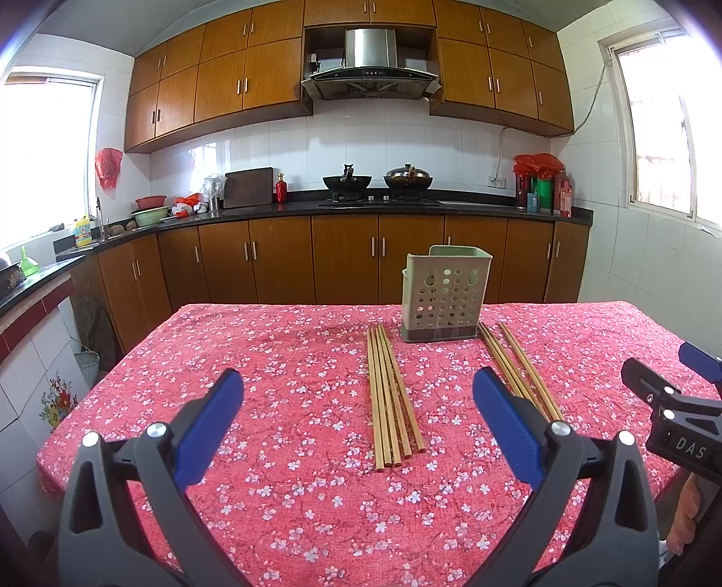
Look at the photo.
Give the depth of the point at 438,235 relative to the camera. In feet, please. Round it.
5

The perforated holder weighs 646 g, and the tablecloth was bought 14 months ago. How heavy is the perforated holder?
The perforated holder weighs 646 g.

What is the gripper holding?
Nothing

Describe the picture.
Grippers reach over a table with a pink floral cloth, wooden chopsticks and a perforated plastic holder, in a kitchen with brown cabinets.

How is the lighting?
The kitchen is brightly lit by daylight, with the windows overexposed.

